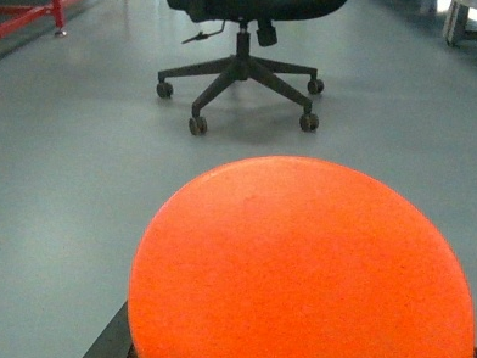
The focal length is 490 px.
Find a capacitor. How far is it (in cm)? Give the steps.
Position in the image: (303, 308)
Edges: (129, 316), (475, 316)
Apparent size = 475 − 129 = 346 px
Physical size ≈ 4.6 cm
Depth = focal length × physical size ÷ apparent size = 490 × 4.6 ÷ 346 = 6.5 cm
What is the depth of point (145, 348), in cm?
6.3
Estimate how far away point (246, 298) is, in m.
0.063
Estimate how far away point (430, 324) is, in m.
0.062
